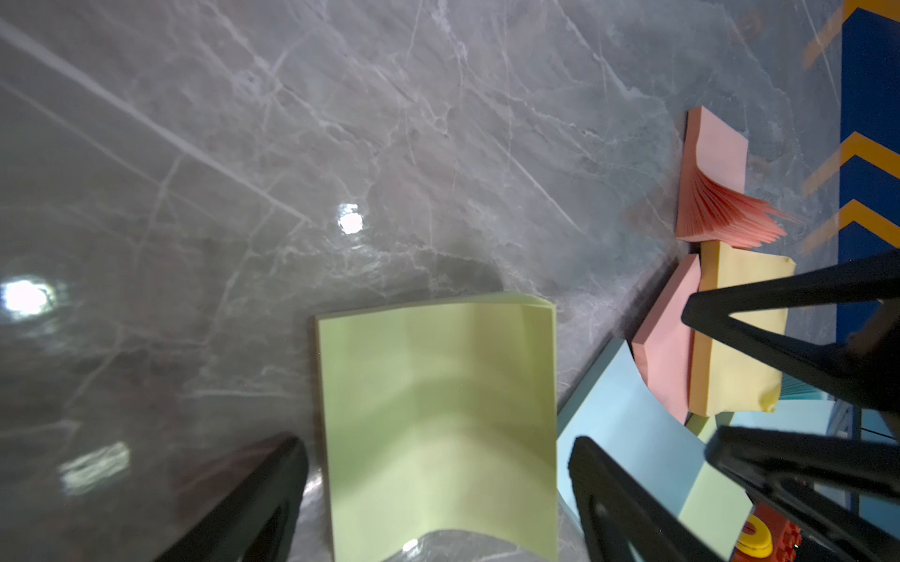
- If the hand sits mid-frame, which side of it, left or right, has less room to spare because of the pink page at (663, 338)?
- right
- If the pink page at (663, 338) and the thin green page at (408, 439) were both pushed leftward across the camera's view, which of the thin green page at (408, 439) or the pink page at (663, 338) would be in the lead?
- the thin green page
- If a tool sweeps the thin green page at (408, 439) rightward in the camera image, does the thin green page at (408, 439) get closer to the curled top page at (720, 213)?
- yes
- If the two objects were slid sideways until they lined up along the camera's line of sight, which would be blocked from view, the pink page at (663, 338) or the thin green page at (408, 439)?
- the pink page
